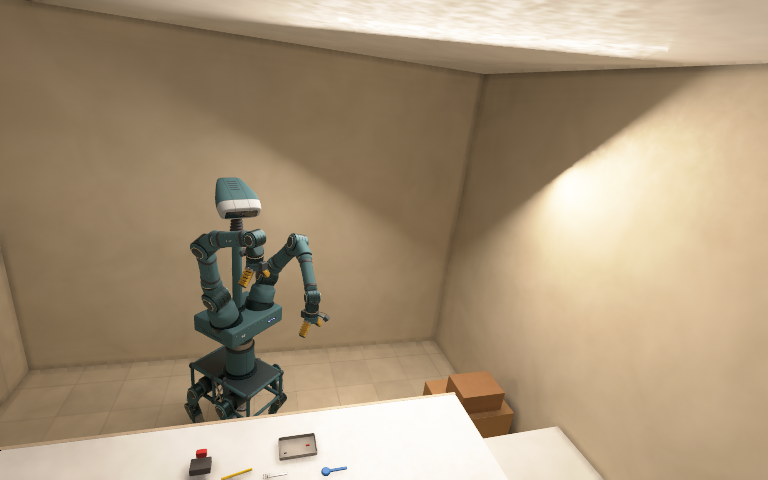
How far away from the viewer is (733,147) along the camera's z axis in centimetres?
141.5

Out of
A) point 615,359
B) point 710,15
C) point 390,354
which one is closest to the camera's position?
point 710,15

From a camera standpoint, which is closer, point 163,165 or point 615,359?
point 615,359

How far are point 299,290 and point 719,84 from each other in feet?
9.162

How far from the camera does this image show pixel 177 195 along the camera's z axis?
268.3 centimetres

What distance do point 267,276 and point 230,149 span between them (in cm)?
136.3

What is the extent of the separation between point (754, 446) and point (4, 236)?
3.924m

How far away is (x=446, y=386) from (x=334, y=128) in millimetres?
1987

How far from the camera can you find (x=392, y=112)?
2894 millimetres

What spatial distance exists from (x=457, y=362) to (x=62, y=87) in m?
3.348

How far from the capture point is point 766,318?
4.324 ft

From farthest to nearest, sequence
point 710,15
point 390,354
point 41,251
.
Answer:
point 390,354, point 41,251, point 710,15

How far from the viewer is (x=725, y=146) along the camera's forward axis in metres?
1.439

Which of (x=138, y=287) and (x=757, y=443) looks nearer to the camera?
(x=757, y=443)

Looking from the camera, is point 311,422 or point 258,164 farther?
point 258,164

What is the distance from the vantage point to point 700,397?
151.2 centimetres

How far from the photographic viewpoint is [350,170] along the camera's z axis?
2962mm

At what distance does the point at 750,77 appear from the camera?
1.368m

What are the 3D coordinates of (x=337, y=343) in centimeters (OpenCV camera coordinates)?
(-41.5, 92.5, 349.5)

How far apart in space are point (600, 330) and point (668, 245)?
546mm

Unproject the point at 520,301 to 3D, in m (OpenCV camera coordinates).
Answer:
(0.891, 0.401, 2.553)

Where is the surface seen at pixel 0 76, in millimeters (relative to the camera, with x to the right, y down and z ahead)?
(-2157, -920, 2201)

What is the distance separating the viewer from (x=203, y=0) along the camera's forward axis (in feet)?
4.853
